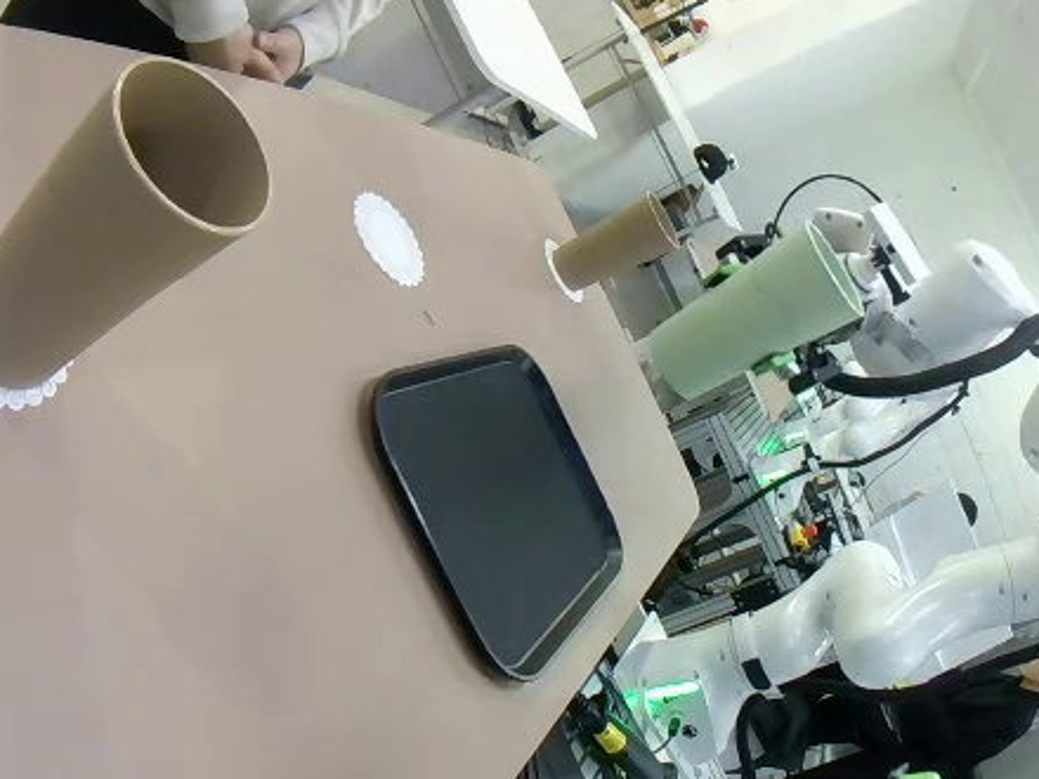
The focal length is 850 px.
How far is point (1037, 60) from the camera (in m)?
3.60
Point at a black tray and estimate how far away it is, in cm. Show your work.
Position in the image: (487, 468)
Opposite edges: (435, 363), (569, 632)
Size in the image = √((569 - 435)² + (632 - 363)²) = 301 px
True size ≈ 26.1 cm
Depth = focal length · true size / size in the image = 850 · 26.1 / 301 = 73.7 cm
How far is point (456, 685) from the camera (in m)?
0.58
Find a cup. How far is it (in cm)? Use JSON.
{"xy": [178, 149], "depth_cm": 31.8}
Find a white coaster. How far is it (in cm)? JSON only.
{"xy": [388, 237], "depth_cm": 72.7}
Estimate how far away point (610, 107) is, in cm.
379.2
